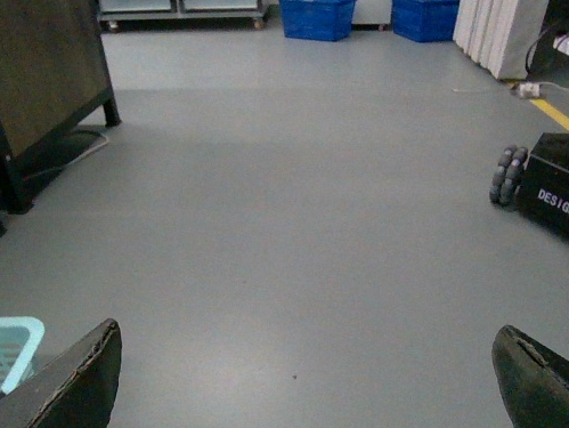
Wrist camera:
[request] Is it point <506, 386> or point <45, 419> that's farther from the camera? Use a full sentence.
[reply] Of point <506, 386> and point <45, 419>, the more distant from the viewpoint is point <506, 386>.
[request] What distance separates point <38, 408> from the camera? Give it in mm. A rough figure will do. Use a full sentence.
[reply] Seen from the camera, point <38, 408> lies at a depth of 68 mm.
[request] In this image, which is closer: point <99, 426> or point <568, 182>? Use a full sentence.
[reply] Of point <99, 426> and point <568, 182>, the camera is closer to point <99, 426>.
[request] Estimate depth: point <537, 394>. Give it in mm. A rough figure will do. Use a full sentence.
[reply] The camera depth at point <537, 394> is 84 mm.
